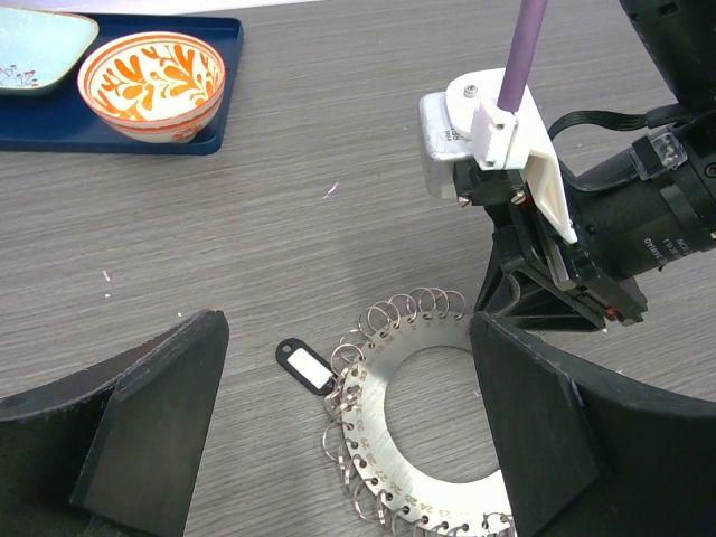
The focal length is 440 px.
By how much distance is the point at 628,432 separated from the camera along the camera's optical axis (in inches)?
2.58

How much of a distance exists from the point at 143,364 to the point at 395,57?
482 mm

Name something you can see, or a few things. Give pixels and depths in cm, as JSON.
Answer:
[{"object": "disc", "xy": [375, 415], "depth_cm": 27.1}, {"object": "black key tag", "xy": [304, 365], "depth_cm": 28.6}]

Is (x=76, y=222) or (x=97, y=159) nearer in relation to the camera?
(x=76, y=222)

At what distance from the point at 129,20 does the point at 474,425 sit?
54.1 cm

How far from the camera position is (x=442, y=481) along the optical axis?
0.253 meters

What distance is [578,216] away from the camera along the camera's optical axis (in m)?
0.201

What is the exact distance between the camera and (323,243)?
345mm

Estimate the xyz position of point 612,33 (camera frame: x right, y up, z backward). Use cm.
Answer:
(32.2, 30.2, -55.2)

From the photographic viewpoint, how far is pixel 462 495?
249mm

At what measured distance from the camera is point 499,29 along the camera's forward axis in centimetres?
54.2

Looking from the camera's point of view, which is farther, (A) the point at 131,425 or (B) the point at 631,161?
(B) the point at 631,161

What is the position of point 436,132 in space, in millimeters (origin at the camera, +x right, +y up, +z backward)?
(30, 53, -167)

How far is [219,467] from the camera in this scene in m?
0.252

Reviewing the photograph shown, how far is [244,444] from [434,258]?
18.9cm

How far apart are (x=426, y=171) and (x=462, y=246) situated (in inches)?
7.45

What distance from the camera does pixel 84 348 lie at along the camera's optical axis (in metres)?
0.286

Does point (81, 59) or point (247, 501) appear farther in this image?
point (81, 59)
